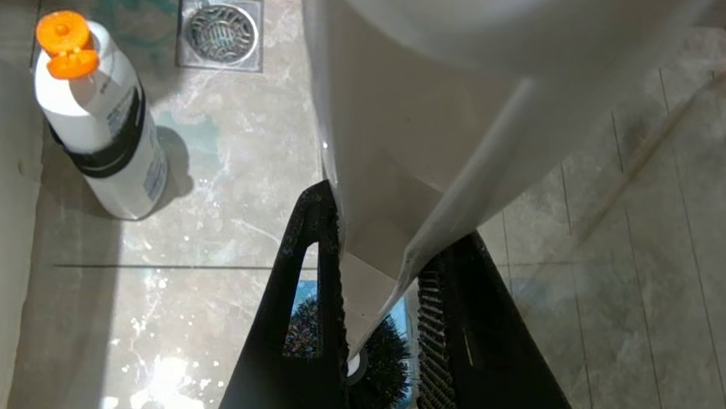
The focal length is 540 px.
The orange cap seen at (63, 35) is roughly 0.028 m across.
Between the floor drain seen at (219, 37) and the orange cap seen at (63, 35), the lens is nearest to the orange cap.
